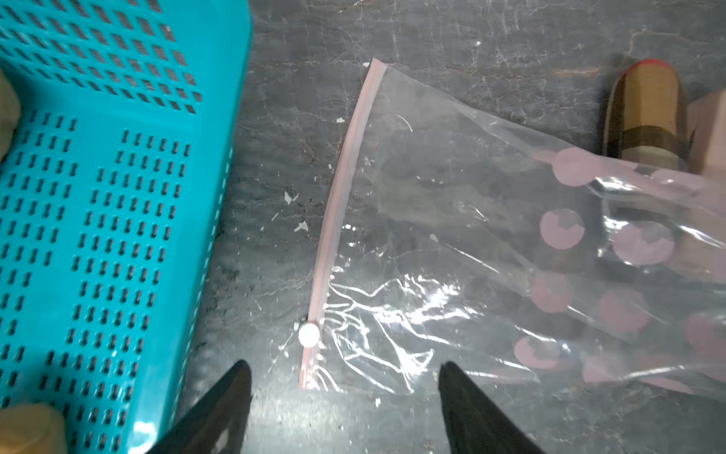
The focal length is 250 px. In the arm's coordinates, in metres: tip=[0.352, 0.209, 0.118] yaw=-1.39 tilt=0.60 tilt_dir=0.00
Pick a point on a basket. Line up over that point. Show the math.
Basket: at (124, 74)
Where the gripper would land: (334, 314)
Error right in the image: about -0.135 m
Error up in the image: about 0.145 m
Image right, in the arm's axes = (cos(yaw), sin(yaw)) = (cos(-1.39), sin(-1.39)) = (0.180, -0.984)
Image up, in the arm's axes = (-sin(yaw), cos(yaw)) = (0.984, 0.180)
Move = error right * image right + error up * image up = -0.135 * (0.180, -0.984) + 0.145 * (0.984, 0.180) = (0.118, 0.159) m
Goal = tip + move = (0.352, 0.209) + (0.118, 0.159) = (0.470, 0.368) m
Distance to move = sqrt(0.118^2 + 0.159^2) = 0.198 m
Lined up already (within 0.02 m)? 0.198 >= 0.02, so no
